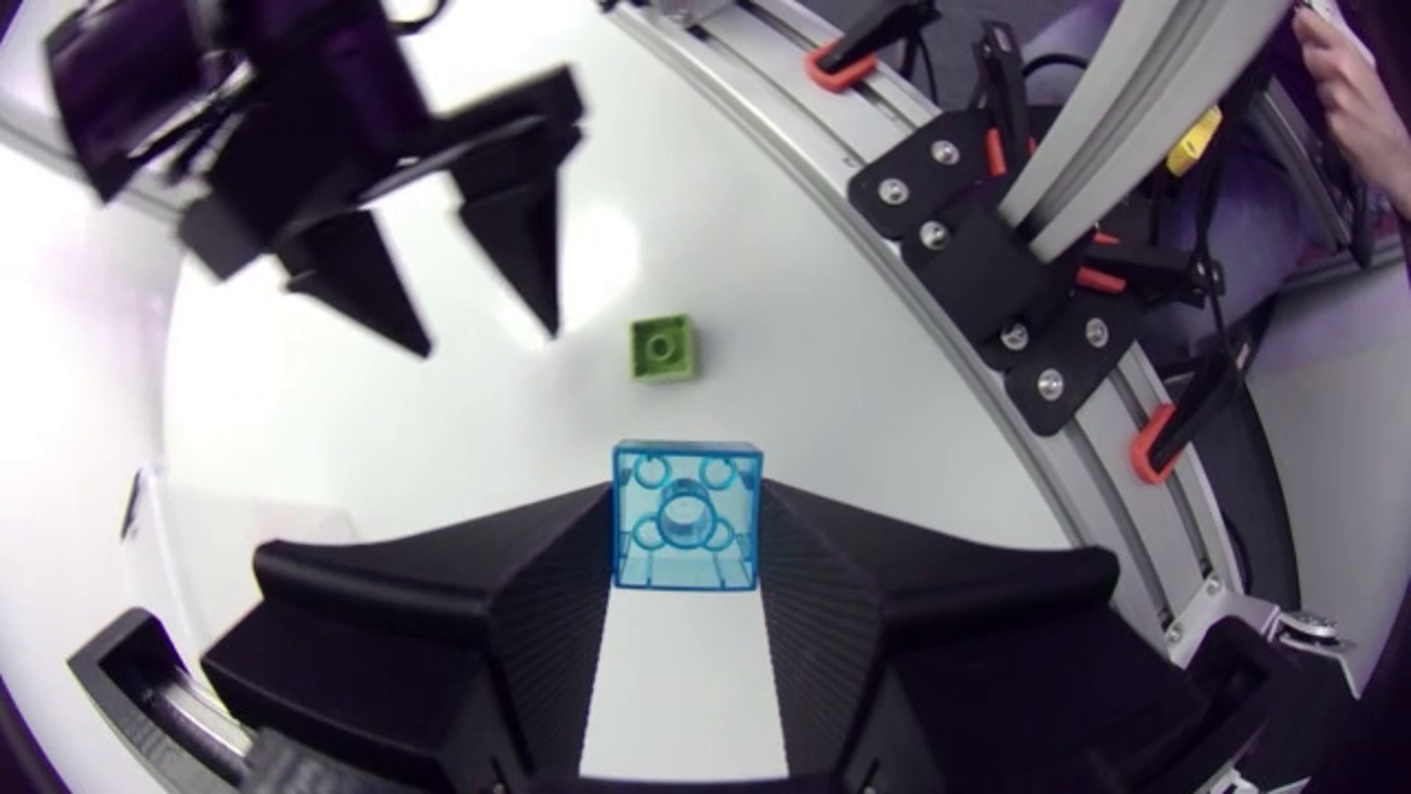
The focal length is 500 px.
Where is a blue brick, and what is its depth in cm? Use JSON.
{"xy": [684, 481], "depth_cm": 10.4}
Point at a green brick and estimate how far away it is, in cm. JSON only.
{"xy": [664, 340], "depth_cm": 26.7}
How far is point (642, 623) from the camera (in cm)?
25.6
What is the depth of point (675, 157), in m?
0.302
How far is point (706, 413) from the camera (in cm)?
26.9
